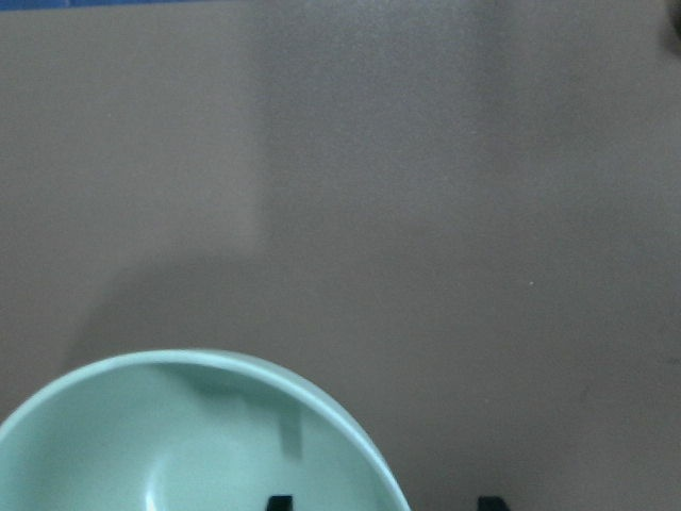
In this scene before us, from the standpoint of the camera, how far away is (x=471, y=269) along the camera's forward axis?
0.180m

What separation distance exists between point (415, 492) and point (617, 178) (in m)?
0.137

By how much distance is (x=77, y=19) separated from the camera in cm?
19.0

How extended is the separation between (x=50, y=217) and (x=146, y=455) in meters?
0.099

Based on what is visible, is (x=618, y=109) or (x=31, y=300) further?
(x=31, y=300)

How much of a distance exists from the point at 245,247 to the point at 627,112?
0.480 ft

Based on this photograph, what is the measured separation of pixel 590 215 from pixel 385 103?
0.084 meters

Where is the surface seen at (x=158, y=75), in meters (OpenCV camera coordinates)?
(-0.070, -0.068, 0.188)

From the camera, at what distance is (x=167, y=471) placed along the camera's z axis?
7.25 inches

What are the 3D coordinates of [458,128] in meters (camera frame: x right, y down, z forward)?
(0.042, -0.046, 0.179)

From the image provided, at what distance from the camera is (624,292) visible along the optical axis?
17.6 cm

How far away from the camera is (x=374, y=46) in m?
0.180

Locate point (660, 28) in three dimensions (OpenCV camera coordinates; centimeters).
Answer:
(11.1, -7.9, 17.1)

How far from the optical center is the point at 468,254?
0.591ft

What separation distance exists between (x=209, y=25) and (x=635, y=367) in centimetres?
20.1

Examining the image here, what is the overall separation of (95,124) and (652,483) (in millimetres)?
248

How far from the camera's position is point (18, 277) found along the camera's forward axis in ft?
0.643

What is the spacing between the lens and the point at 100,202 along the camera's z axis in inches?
7.55

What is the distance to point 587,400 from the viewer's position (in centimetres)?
17.9
